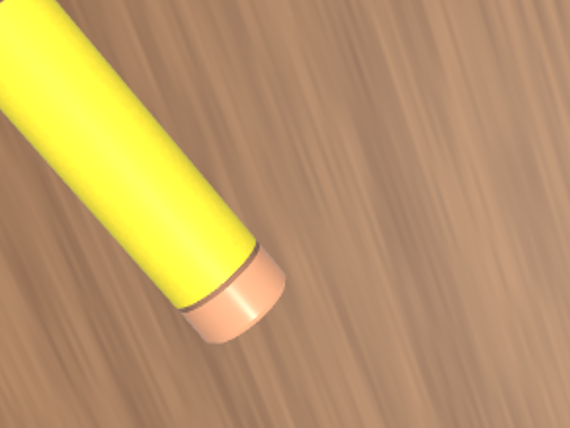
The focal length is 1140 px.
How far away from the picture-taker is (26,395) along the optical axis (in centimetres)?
19.8

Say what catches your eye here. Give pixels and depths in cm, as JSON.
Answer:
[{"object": "marker", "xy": [86, 124], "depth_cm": 17.0}]

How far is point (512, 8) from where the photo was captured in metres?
0.189

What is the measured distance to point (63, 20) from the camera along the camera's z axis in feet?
0.562

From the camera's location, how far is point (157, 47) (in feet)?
0.608

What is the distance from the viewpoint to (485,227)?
197mm

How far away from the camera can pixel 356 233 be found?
0.642 feet

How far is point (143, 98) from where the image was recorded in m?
0.187
